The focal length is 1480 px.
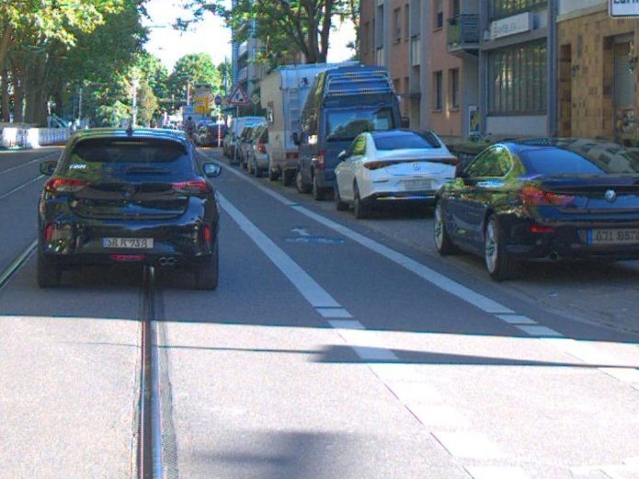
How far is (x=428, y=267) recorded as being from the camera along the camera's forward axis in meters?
16.7

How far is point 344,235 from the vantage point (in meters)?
20.8

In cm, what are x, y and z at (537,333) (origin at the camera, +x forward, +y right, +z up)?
(1152, 163, -67)

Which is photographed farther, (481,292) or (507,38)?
(507,38)

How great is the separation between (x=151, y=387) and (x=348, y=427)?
4.95ft

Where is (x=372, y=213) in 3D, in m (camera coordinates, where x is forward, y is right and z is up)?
(25.72, 0.90, 0.43)

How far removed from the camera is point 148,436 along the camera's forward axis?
7.44m

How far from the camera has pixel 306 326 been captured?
11.5 metres

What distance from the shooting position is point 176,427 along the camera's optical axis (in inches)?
297

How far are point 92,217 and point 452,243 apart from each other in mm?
6476

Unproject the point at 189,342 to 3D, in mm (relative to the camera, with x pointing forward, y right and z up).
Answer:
(10441, -907, -687)

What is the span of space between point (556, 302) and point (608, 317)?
36.9 inches

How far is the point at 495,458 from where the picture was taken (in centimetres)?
717

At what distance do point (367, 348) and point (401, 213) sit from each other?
52.0 ft

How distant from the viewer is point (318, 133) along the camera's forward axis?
3174cm

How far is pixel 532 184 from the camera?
1500 centimetres

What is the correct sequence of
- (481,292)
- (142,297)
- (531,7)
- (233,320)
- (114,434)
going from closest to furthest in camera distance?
(114,434)
(233,320)
(142,297)
(481,292)
(531,7)

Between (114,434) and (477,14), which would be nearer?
(114,434)

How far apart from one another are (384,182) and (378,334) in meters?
14.0

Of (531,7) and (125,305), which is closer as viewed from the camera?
(125,305)

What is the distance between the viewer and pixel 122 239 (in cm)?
1289

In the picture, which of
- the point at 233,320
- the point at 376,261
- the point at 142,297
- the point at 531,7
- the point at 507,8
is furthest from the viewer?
the point at 507,8

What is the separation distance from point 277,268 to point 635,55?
1965 centimetres
